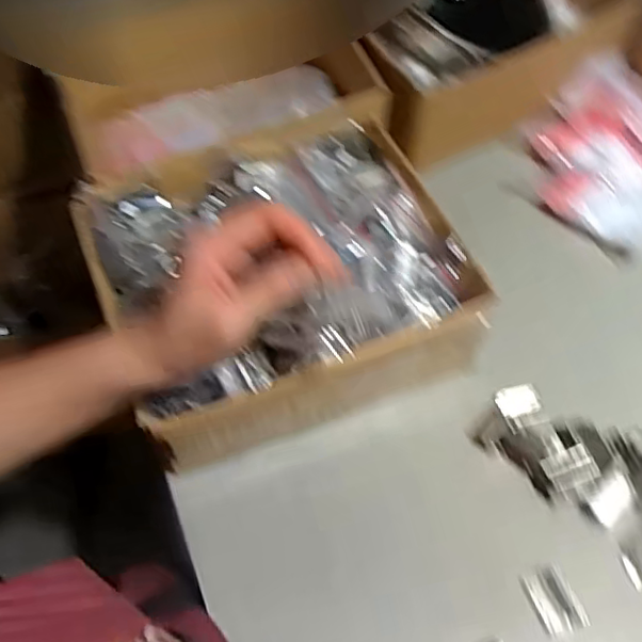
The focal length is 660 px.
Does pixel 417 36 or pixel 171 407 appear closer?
pixel 171 407

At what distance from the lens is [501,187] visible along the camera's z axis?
2.520 feet

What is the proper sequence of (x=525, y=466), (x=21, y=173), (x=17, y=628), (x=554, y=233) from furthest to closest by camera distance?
1. (x=21, y=173)
2. (x=554, y=233)
3. (x=525, y=466)
4. (x=17, y=628)

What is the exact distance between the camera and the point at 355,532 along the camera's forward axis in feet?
1.990

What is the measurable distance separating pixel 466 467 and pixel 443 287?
0.171 meters

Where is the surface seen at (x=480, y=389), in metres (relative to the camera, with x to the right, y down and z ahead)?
(0.152, 0.065, 0.630)

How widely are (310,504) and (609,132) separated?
20.51 inches

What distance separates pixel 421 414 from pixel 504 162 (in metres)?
0.330

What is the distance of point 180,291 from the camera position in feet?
1.299

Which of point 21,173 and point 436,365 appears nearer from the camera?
point 436,365

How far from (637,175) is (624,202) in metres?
0.049

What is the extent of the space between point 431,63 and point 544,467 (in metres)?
0.469

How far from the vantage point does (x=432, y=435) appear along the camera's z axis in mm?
623

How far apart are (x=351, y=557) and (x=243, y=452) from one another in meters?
0.136

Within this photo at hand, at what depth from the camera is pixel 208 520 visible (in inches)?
23.31

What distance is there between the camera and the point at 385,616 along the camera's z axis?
1.896 feet

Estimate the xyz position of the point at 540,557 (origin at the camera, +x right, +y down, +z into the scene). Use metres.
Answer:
(0.190, 0.205, 0.575)

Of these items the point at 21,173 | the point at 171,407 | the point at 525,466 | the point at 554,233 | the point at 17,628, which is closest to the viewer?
the point at 17,628

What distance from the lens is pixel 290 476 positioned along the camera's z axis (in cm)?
61.7

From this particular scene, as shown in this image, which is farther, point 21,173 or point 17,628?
point 21,173

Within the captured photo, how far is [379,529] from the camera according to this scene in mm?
608

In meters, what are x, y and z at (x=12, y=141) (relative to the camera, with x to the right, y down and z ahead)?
(-0.619, -0.360, 1.327)

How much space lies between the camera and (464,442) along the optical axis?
0.618 m
